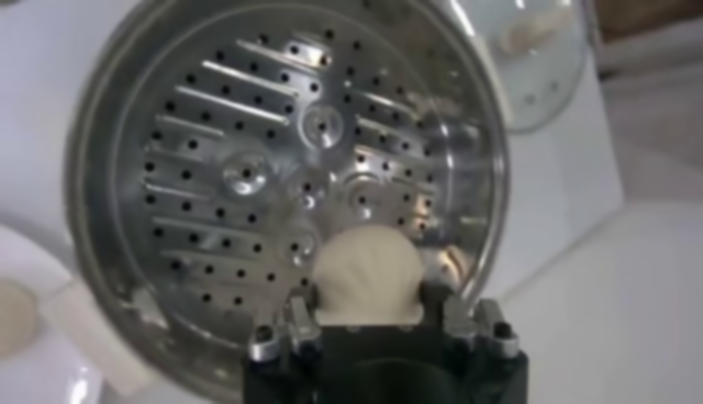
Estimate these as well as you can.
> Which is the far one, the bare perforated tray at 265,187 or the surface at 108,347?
bare perforated tray at 265,187
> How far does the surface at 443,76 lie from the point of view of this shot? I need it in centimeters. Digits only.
31
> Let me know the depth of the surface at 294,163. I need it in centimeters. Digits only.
30
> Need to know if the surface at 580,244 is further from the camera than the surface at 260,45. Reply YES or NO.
YES
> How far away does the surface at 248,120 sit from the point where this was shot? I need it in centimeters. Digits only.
28
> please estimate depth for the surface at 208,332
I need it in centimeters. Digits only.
29
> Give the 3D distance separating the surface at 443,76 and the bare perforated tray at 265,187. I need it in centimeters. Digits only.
18
